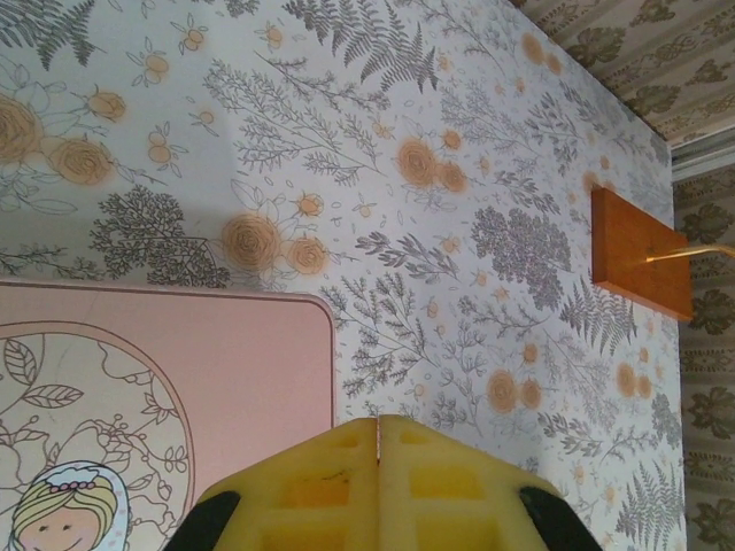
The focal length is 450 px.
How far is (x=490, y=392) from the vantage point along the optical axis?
40.1 cm

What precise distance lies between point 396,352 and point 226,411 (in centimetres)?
17.8

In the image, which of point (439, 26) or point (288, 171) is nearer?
point (288, 171)

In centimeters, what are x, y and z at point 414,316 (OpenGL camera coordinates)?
(3.5, -3.3, -36.7)

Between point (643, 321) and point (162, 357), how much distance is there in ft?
1.912

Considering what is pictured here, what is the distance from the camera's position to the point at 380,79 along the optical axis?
39.0cm

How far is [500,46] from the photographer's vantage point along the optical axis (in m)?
0.498

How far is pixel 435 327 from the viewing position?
0.377 metres

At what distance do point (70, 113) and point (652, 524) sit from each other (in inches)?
26.39

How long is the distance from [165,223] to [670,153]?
29.91 inches

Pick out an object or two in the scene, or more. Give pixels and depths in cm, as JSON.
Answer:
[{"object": "table", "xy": [484, 231], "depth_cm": 43.2}]

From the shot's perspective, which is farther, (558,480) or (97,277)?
(558,480)

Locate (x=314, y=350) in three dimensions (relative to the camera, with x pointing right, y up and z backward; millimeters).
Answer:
(-28, -37, -220)

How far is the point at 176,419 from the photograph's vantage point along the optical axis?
0.596 feet

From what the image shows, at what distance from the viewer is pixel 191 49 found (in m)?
0.301

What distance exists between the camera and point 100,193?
0.840 ft

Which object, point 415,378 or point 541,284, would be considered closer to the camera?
point 415,378

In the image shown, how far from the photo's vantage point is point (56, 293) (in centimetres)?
16.6
